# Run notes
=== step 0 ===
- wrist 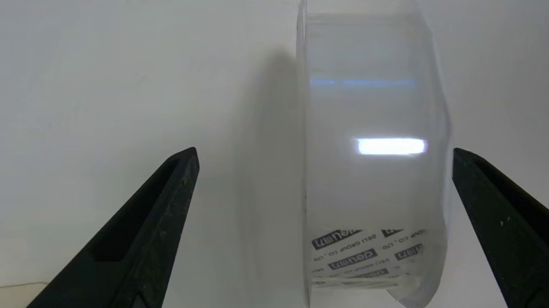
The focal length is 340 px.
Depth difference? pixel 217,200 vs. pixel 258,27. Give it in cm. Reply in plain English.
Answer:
Looks like 3.4 centimetres.
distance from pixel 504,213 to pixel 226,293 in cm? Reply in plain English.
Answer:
Around 18.7 centimetres.
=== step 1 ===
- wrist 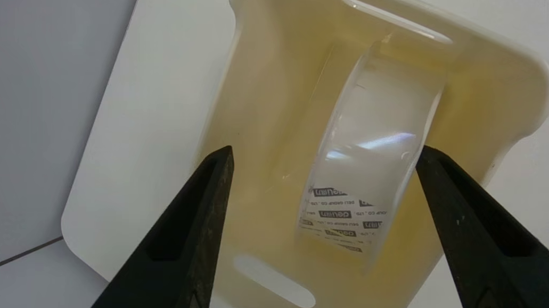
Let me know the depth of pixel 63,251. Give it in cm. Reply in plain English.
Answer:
Estimated at 35.1 centimetres.
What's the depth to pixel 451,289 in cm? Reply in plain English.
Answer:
The camera is 22.5 centimetres from pixel 451,289.
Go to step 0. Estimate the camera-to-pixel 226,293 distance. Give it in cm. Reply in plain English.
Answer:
22.9 centimetres or so.
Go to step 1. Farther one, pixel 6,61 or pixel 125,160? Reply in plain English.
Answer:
Farther: pixel 125,160
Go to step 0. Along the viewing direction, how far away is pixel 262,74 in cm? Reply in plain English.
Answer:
17.8 centimetres, roughly.
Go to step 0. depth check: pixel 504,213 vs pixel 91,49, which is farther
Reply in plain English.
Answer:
Pixel 91,49, I'd say.
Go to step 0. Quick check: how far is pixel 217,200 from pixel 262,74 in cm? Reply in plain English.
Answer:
The distance is about 7.8 centimetres.
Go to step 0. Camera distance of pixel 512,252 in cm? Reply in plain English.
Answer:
Estimated at 8.4 centimetres.
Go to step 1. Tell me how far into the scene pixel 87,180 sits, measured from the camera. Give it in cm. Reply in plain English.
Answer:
The depth is 33.2 centimetres.
